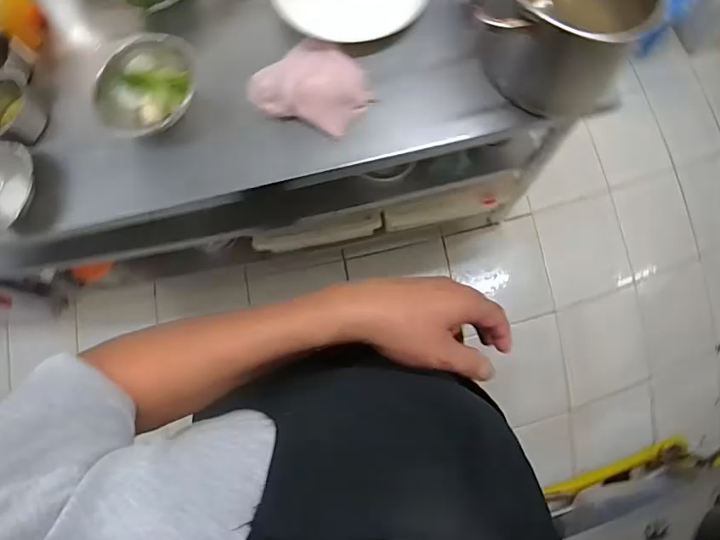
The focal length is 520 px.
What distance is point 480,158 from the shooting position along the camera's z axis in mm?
1098

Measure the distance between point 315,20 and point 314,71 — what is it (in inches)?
3.56

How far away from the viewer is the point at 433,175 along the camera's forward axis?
1.102 meters

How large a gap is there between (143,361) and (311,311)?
0.425 feet

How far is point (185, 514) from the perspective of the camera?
194mm

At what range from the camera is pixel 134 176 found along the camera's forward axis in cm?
74.5

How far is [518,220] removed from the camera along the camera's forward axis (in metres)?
1.554

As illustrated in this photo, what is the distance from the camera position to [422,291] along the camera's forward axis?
1.332ft

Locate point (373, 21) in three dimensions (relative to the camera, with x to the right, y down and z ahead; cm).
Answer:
(3.8, -36.7, 73.0)

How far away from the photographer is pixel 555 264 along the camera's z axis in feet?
4.891

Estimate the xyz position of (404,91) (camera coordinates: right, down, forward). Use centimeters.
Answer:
(7.5, -25.7, 74.8)

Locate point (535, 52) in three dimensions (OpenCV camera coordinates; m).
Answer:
(0.252, -0.266, 0.631)

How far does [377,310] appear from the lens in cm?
38.8

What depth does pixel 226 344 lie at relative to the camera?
0.370 metres
